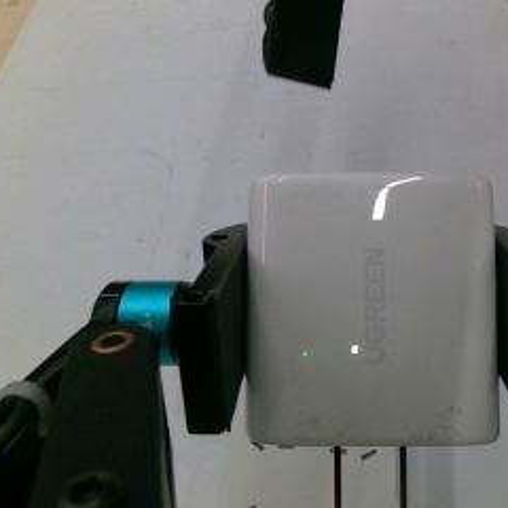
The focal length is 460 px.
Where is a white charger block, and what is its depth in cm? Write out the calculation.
Pixel: (371, 375)
Edge pixels: (373, 174), (373, 445)
Size in pixels = 445 - 174 = 271 px
Physical size ≈ 5.5 cm
Depth = focal length × physical size / size in pixels = 460 × 5.5 / 271 = 9.3 cm
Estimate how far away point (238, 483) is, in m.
0.216
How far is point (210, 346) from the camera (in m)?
0.078
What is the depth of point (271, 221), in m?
0.097
